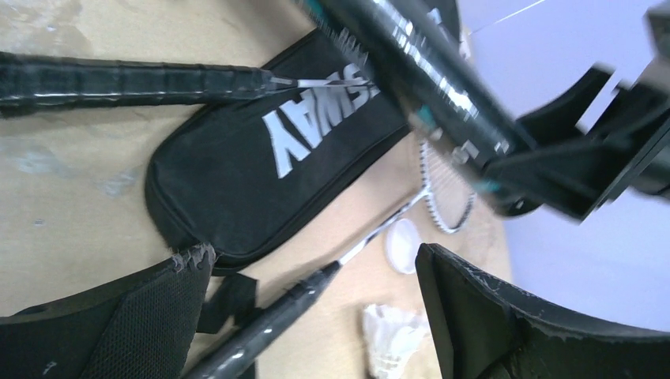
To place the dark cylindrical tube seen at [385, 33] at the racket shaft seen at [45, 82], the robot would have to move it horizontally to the left in the image.
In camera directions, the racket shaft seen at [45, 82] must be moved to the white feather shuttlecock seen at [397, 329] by 18.3 cm right, 17.1 cm down and 15.1 cm forward.
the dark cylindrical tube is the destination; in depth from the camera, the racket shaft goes farther
